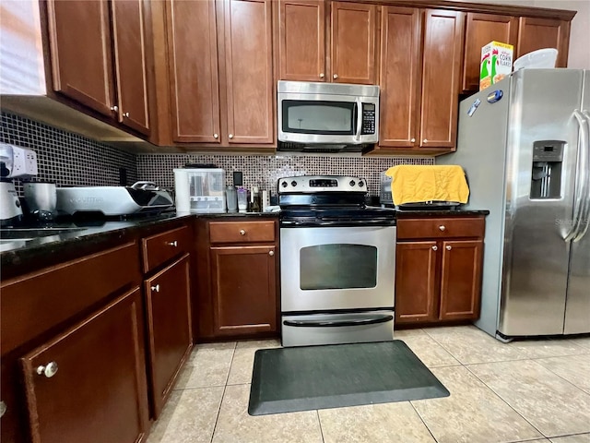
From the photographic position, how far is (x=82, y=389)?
0.67 meters

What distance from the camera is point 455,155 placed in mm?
2145

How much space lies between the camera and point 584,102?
5.31 ft

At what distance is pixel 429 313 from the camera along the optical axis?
1894mm

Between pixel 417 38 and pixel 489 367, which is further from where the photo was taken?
pixel 417 38

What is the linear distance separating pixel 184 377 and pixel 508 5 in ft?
11.1

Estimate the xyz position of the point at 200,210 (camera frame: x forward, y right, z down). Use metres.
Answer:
(1.84, -0.65, -0.07)

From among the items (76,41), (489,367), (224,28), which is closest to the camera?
(76,41)

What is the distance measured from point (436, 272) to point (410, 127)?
3.59ft

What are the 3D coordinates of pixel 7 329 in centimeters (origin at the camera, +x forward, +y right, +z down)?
(47, -50, 19)

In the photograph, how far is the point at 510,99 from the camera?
1.64m

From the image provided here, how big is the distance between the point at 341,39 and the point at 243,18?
0.68 meters

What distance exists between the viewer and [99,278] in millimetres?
738

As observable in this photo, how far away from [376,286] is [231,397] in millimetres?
1058

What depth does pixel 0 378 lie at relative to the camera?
460mm

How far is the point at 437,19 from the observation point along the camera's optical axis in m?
1.98

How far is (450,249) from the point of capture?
73.7 inches

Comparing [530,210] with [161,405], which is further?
[530,210]

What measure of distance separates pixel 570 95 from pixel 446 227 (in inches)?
40.4

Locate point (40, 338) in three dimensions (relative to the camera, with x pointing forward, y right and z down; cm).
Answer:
(55, -52, 24)

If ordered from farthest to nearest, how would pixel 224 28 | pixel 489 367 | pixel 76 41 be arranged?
1. pixel 224 28
2. pixel 489 367
3. pixel 76 41

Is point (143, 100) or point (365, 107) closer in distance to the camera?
point (143, 100)

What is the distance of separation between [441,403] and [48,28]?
215 centimetres
